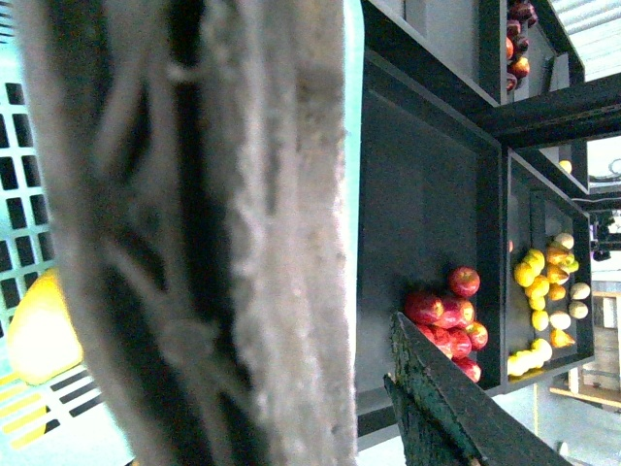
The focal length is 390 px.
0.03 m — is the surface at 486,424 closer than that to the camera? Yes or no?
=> No
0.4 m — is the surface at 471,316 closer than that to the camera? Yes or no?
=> No
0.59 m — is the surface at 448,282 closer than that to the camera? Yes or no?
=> No
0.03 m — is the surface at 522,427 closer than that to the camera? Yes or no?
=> No
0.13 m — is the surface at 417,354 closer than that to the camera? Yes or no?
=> Yes
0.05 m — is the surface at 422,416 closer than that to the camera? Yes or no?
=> No
